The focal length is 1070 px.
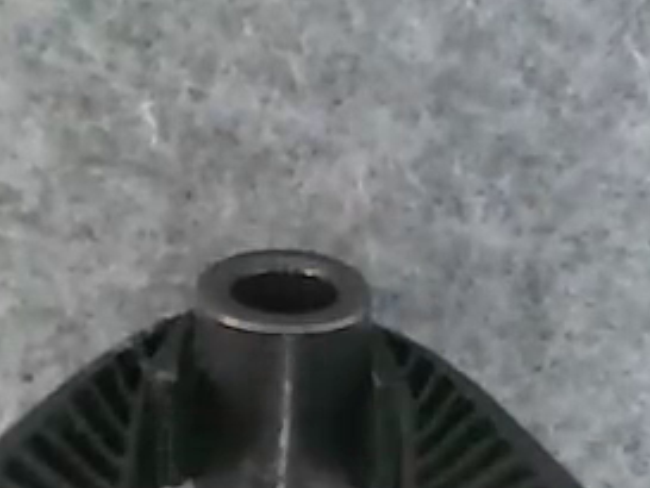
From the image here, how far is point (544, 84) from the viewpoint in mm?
130

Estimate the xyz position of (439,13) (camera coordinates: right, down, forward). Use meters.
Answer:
(0.014, -0.028, 0.128)

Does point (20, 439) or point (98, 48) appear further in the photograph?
point (98, 48)

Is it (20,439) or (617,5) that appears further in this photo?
(617,5)

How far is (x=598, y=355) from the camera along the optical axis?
0.135 m

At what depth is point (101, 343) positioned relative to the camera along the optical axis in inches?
5.11

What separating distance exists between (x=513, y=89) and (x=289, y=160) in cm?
2.9

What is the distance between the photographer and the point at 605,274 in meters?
0.133

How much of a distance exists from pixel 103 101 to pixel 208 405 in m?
0.038

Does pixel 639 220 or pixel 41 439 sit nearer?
pixel 41 439

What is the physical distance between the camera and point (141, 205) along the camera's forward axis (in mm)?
128

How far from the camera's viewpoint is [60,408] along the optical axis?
10.7cm

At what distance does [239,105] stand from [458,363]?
4.2 cm

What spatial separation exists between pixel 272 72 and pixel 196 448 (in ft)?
0.145

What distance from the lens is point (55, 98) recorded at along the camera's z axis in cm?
12.6

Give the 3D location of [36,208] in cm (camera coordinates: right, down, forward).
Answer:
(-3.4, -0.4, 12.7)

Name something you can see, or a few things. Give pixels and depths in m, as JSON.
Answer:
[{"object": "dark sleeve", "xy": [272, 470], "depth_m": 0.114}]

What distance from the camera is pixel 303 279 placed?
0.394 feet
